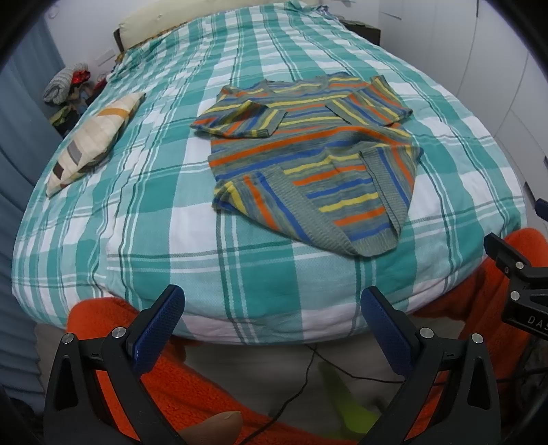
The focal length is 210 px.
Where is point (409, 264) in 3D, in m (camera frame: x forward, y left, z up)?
(0.205, -0.157, -0.042)

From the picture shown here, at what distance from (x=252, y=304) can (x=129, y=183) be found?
29.4 cm

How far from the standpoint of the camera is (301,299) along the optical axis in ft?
0.72

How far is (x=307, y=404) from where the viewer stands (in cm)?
60.7

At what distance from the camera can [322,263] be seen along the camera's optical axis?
8.55 inches

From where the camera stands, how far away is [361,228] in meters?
0.21

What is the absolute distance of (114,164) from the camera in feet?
1.13

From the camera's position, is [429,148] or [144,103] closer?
[429,148]

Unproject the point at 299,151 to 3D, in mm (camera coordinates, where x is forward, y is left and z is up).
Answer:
(277, -37, 106)

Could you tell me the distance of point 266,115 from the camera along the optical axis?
1.067 feet

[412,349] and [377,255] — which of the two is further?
[377,255]

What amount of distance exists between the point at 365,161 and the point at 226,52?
2.639ft

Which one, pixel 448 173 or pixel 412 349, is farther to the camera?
pixel 448 173

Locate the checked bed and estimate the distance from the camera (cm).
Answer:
(136,239), 25.4 cm

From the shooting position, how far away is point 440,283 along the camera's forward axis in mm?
212

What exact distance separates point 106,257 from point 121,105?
49.4cm

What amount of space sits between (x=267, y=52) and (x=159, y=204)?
64.8cm

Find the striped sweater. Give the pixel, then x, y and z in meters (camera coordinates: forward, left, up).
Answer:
(308, 160), at (0.269, -0.048, 0.090)

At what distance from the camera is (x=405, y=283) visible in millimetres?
211
